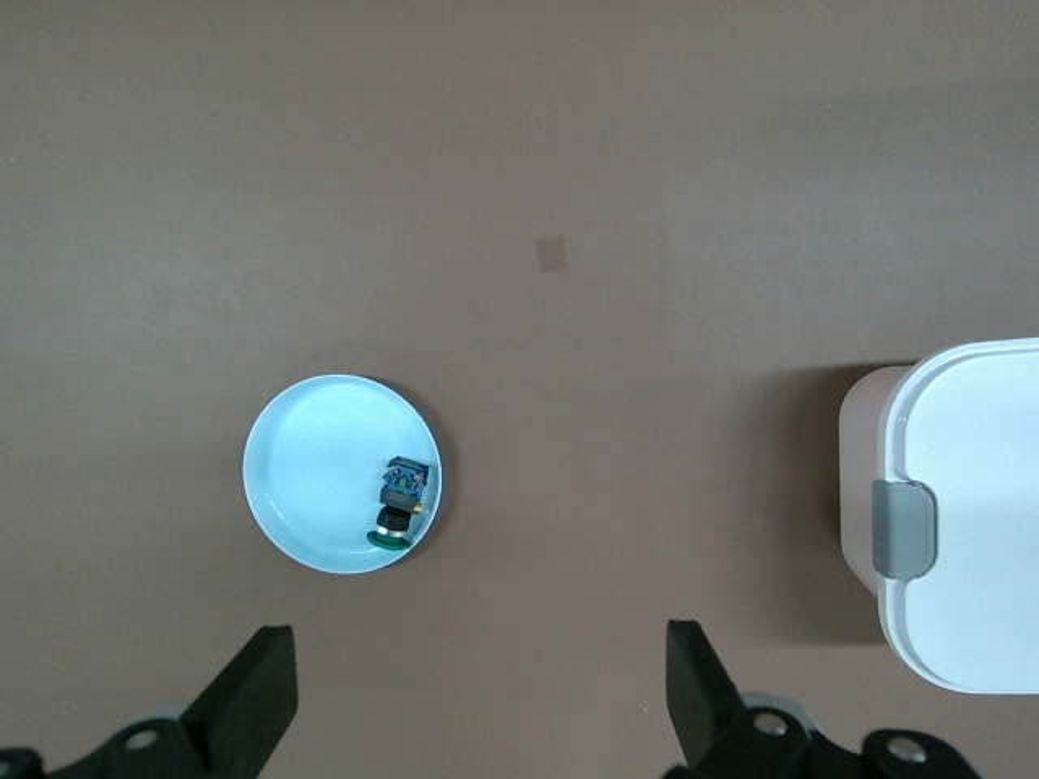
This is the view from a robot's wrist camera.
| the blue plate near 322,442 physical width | 7.2 inches |
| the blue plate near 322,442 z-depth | 23.1 inches |
